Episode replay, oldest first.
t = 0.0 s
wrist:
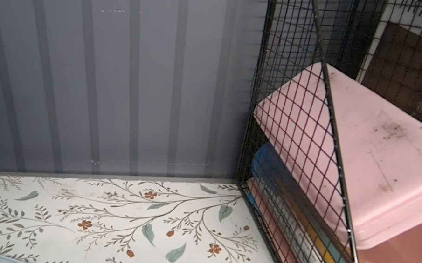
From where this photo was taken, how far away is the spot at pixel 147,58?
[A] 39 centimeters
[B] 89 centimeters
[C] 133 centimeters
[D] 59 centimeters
[A]
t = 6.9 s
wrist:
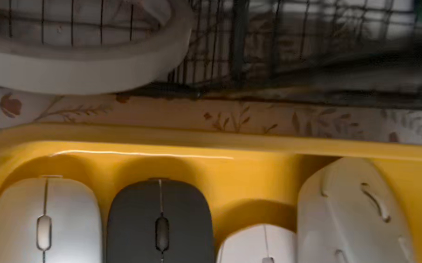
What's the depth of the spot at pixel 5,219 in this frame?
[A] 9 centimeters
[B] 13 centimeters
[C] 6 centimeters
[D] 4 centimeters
[B]
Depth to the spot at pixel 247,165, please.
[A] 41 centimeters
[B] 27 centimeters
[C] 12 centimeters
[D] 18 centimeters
[D]
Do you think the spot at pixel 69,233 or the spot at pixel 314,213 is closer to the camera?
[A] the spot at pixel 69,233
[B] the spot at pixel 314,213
[A]
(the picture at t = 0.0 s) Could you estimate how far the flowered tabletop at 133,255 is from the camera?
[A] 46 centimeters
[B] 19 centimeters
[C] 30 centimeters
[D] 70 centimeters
[C]
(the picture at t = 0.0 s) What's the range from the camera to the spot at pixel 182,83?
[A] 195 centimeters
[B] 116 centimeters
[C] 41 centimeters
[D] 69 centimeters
[C]
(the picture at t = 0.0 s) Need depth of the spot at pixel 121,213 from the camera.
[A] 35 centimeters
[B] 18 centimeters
[A]
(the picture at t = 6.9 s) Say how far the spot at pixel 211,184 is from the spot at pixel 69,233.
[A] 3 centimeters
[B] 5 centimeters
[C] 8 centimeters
[C]
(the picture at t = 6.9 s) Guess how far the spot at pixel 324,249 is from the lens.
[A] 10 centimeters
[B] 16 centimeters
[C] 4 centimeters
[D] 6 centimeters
[B]
